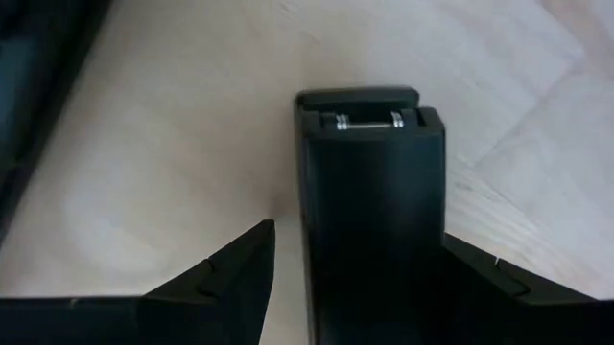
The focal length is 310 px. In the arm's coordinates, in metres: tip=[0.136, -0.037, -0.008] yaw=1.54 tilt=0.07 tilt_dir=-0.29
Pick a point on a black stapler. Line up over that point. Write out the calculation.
Black stapler: pixel (408, 287)
Spot straight below the gripper: (338, 230)
Gap right in the picture ≈ 0.017 m
Gap up in the picture ≈ 0.003 m
Picture right, in the arm's axes = (cos(yaw), sin(yaw)) = (cos(1.54), sin(1.54)) = (0.031, 1.000)
Picture up, in the arm's axes = (-sin(yaw), cos(yaw)) = (-1.000, 0.031)
Move = gap right × picture right + gap up × picture up = 0.017 × (0.031, 1.000) + 0.003 × (-1.000, 0.031) = (-0.002, 0.017) m
Goal = tip + move = (0.136, -0.037) + (-0.002, 0.017) = (0.134, -0.020) m
Length of the move = √((-0.002)² + 0.017²) = 0.017 m
Lined up already (within 0.02 m)? 0.017 < 0.02, so yes
